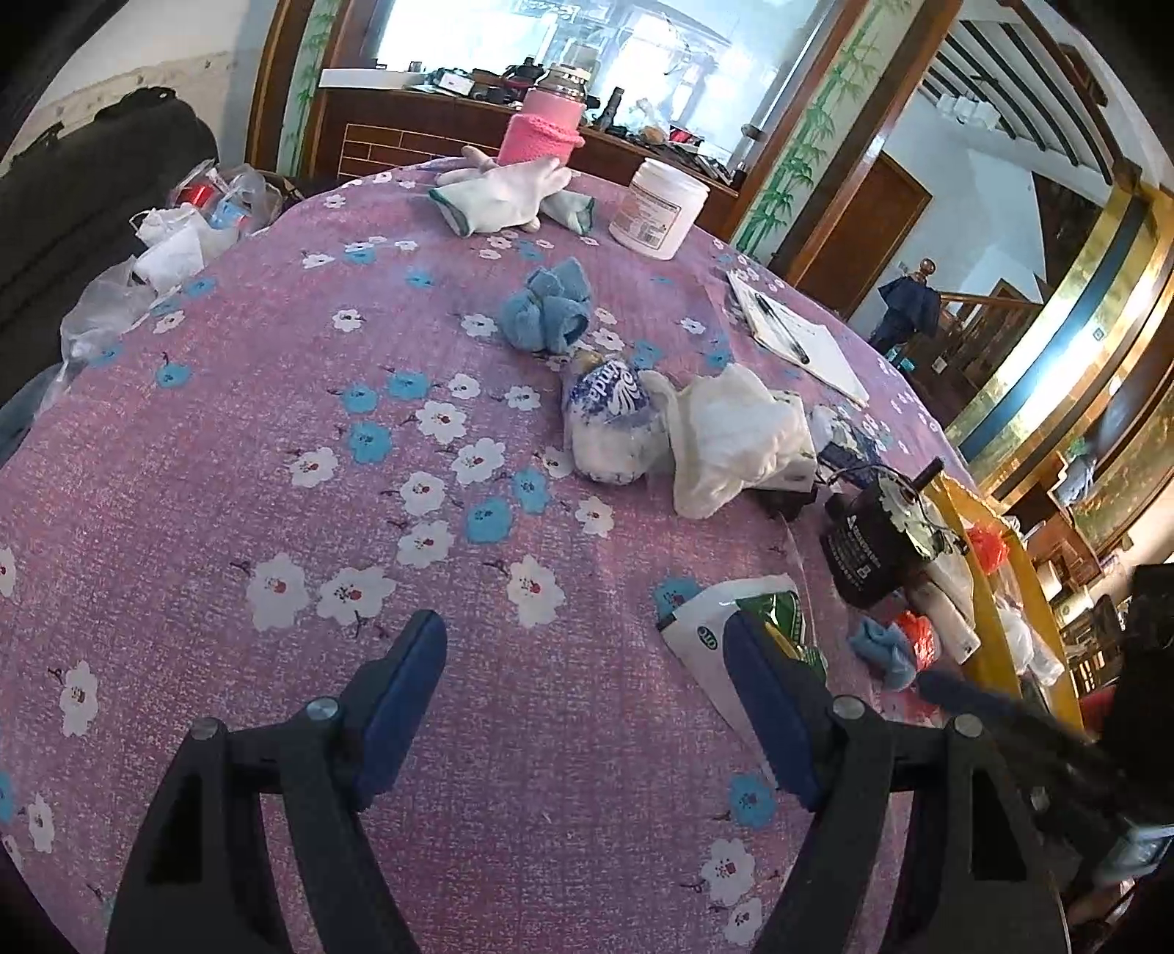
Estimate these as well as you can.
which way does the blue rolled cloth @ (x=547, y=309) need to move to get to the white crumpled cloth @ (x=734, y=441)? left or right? Right.
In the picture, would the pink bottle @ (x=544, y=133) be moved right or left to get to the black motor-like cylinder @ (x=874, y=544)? Right.
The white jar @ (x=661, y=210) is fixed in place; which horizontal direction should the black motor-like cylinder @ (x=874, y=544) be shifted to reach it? Left.
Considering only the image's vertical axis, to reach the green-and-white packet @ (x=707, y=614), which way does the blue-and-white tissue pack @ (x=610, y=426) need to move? Down.
